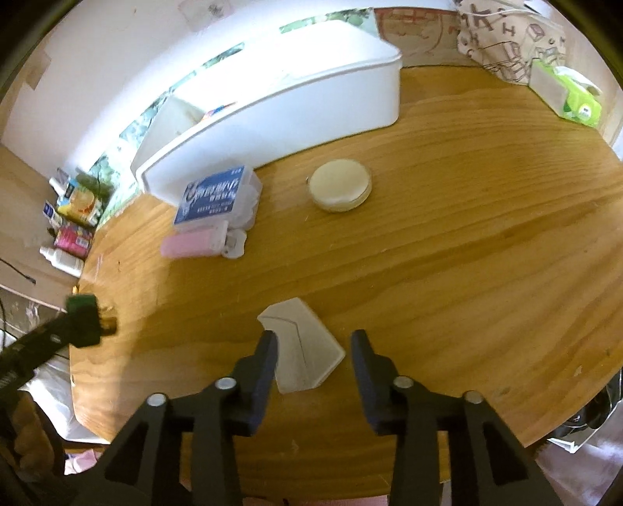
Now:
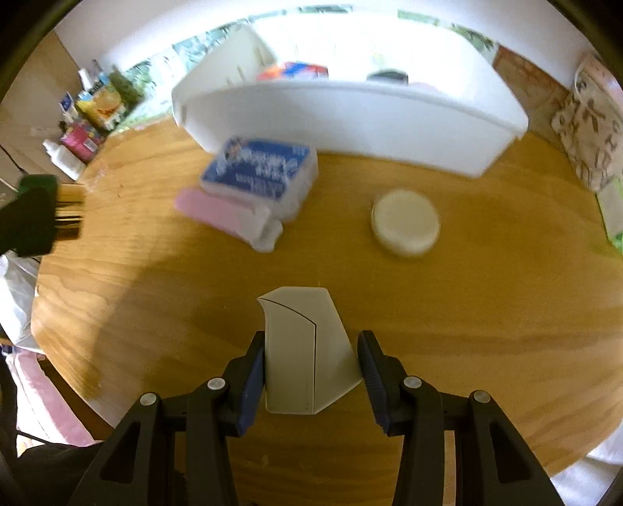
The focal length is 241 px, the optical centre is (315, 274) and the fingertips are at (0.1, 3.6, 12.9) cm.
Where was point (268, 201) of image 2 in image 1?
[224, 215]
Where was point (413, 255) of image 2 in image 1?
[356, 204]
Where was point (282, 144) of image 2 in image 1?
[224, 173]
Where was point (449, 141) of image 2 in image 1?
[347, 105]
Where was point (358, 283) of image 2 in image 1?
[320, 249]
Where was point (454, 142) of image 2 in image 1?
[351, 103]
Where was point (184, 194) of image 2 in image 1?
[166, 242]
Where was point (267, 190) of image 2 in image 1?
[221, 208]
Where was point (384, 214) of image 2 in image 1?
[319, 187]
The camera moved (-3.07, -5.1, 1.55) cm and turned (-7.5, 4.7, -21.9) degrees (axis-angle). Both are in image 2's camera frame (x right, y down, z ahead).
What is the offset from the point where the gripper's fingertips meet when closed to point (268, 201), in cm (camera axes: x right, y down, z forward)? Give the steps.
In image 1: (224, 215)
Lens distortion: too large to triangulate
Depth by eye ≈ 15.8 cm
Right of the camera ≈ -3.2 cm
Down from the camera ≈ -5.0 cm
Offset = (right, down, depth) − fingertips = (-3.2, -5.0, 15.8) − (0.1, 3.6, 12.9) = (-3.3, -8.6, 2.9) cm
If I closed now, would that point be between the fingertips? no
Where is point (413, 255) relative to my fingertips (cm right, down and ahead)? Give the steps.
In image 1: (356, 204)
Lens distortion: small
Without the rotation = (356, 204) rotated by (7.5, -4.7, 21.9) degrees = (367, 188)
Shift in y = 188 − 255 = -67 px
Pixels from centre = 188 − 274 = -86 px
Depth = (focal length × move down − pixels from centre × move ahead) ÷ shift = (241 × (-5.1) − (-86) × 1.55) ÷ (-67) = (-1229.1 − (-133.3)) ÷ (-67) = -1095.8 ÷ (-67) = 16.4 cm
Right of the camera ≈ 7.2 cm
Down from the camera ≈ -1.4 cm
Offset = (right, down, depth) − fingertips = (7.2, -1.4, 16.4) − (0.1, 3.6, 12.9) = (7.1, -5.0, 3.5) cm
If I closed now, would that point be between the fingertips? no
